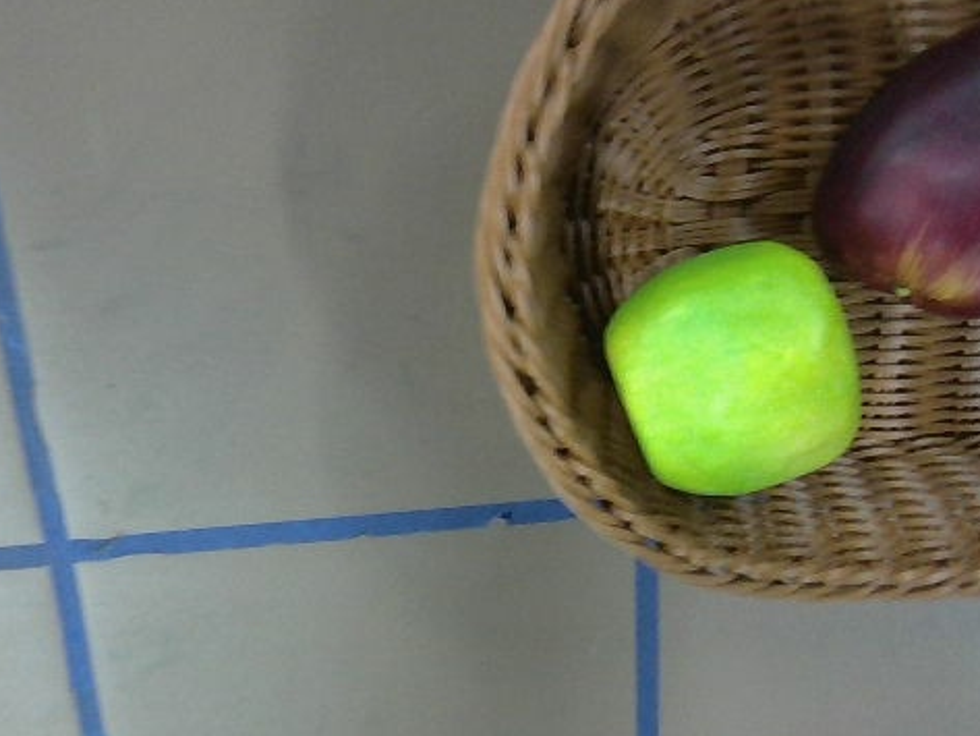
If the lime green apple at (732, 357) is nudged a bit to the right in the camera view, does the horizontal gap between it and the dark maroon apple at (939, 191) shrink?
Yes.
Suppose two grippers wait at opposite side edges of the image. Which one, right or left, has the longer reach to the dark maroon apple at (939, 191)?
Left.
